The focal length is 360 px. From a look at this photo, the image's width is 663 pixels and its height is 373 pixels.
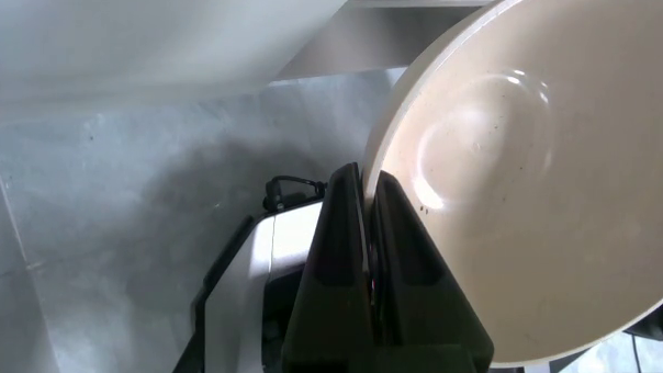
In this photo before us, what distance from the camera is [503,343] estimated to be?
5.70 inches

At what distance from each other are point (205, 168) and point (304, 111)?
9.44 inches

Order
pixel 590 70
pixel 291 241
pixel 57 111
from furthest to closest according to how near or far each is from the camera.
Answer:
pixel 291 241 > pixel 57 111 > pixel 590 70

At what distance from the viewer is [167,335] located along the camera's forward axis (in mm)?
700

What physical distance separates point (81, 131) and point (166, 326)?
39.3 cm

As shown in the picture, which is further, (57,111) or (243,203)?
(243,203)

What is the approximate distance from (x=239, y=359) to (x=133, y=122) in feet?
1.476

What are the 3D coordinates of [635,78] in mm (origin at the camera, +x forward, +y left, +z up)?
(137, -119, 42)

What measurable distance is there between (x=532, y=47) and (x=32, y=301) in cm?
76.6

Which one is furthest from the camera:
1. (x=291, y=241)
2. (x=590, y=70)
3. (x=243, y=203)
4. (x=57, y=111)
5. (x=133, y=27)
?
(x=243, y=203)

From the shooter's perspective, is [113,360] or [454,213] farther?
[113,360]

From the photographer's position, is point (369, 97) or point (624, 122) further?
point (369, 97)

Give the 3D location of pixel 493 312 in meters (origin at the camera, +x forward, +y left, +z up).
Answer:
(0.155, -0.072, -0.056)

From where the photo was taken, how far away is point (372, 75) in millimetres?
843

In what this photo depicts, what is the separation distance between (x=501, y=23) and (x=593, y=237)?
4.14 inches

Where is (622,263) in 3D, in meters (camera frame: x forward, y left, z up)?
(0.148, -0.125, -0.033)

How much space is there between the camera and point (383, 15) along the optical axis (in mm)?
737

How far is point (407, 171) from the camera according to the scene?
6.08 inches

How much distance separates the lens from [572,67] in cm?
14.5

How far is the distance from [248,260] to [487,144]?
0.429m

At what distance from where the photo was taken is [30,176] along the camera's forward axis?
23.09 inches

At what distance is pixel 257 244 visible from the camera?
0.524 m

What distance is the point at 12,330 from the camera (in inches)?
20.30
